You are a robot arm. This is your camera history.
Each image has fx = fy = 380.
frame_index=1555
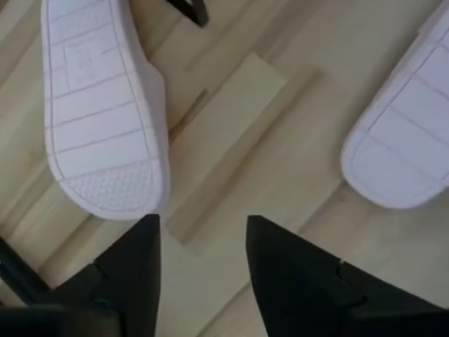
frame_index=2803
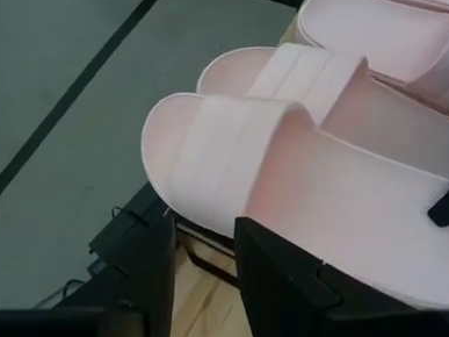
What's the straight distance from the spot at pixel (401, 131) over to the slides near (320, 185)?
3.4 inches
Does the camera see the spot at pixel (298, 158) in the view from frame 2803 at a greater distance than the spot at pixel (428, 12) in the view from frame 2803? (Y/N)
N
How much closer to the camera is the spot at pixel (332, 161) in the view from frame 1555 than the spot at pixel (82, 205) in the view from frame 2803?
42.7 inches
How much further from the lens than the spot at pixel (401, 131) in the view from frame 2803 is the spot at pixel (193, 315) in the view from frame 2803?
4.5 inches
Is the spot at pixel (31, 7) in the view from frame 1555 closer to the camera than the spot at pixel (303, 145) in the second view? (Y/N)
N
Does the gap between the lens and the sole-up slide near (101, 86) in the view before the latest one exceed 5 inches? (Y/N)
Y
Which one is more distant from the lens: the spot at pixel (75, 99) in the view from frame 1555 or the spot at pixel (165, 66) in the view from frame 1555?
the spot at pixel (165, 66) in the view from frame 1555
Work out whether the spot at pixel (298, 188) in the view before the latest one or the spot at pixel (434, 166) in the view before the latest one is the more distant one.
the spot at pixel (298, 188) in the view before the latest one
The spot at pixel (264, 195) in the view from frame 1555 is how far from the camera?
13.8 inches
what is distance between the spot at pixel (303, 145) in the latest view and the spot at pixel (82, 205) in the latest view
50.9 inches
